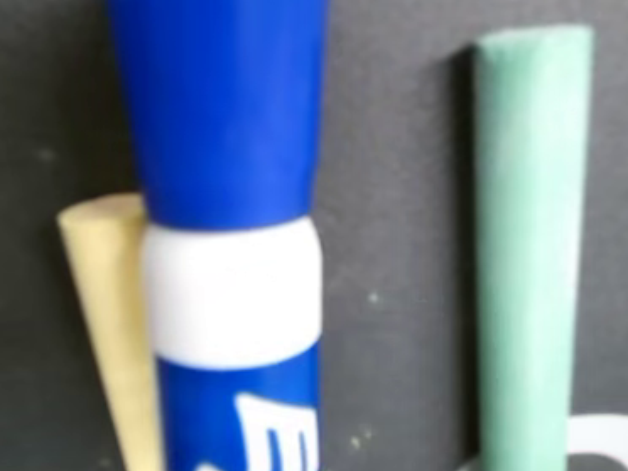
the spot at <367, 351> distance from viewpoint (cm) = 7
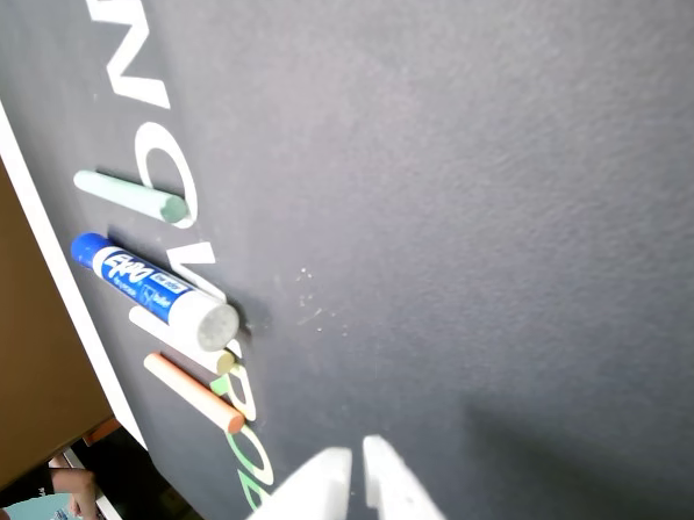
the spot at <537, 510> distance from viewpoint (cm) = 9
